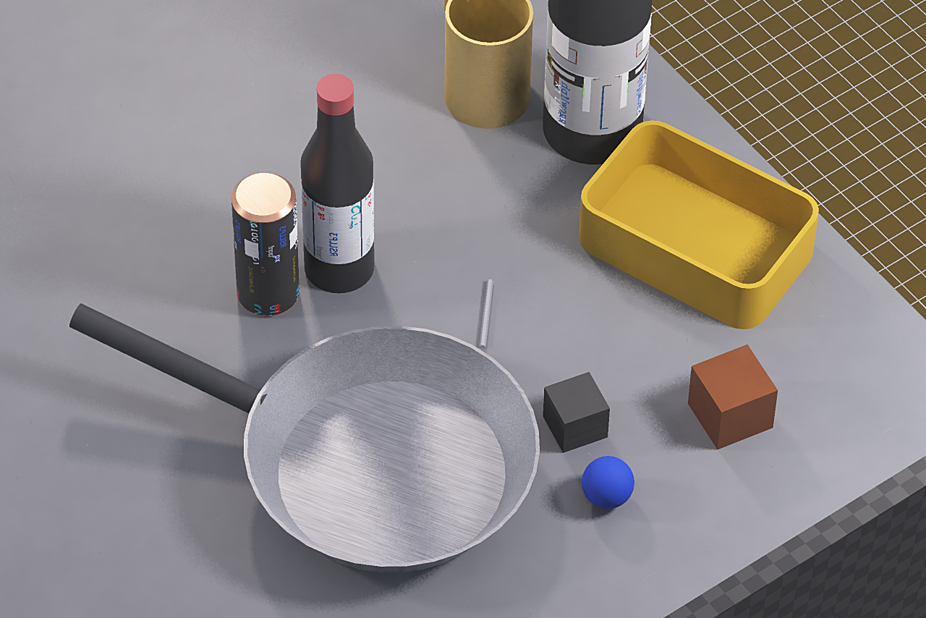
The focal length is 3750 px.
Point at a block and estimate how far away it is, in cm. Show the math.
Pixel: (732, 396)
Edge pixels: (716, 356), (748, 436)
Apparent span = √((748 − 716)² + (436 − 356)²) = 86 px
Physical span ≈ 7.2 cm
Depth = focal length × physical span / apparent span = 3750 × 7.2 / 86 = 314.0 cm
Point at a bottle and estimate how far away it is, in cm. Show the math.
Pixel: (337, 194)
Edge pixels: (301, 184), (372, 182)
Apparent span = √((372 − 301)² + (184 − 182)²) = 71 px
Physical span ≈ 5.9 cm
Depth = focal length × physical span / apparent span = 3750 × 5.9 / 71 = 311.6 cm
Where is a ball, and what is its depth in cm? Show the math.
Pixel: (608, 482)
Edge pixels: (582, 482), (634, 482)
Apparent span = 634 − 582 = 52 px
Physical span ≈ 4.2 cm
Depth = focal length × physical span / apparent span = 3750 × 4.2 / 52 = 302.9 cm
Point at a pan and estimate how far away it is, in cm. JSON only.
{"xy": [372, 440], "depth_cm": 308.6}
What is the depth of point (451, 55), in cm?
325.1
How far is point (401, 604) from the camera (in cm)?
299.3
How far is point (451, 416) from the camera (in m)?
3.10
